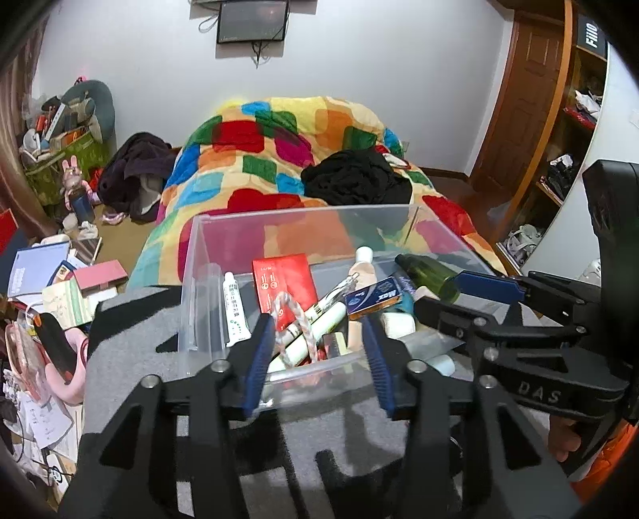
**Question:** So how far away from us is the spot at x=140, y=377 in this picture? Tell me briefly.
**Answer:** Roughly 14.4cm.

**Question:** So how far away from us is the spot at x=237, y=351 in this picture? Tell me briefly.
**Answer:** Roughly 8.5cm.

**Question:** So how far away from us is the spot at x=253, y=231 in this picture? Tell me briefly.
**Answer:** Roughly 22.9cm.

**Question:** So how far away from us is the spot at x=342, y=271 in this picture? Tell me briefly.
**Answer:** Roughly 28.1cm.

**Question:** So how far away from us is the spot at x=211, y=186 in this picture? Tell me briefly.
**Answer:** Roughly 52.2cm.

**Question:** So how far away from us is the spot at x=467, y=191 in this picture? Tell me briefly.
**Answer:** Roughly 199.9cm.

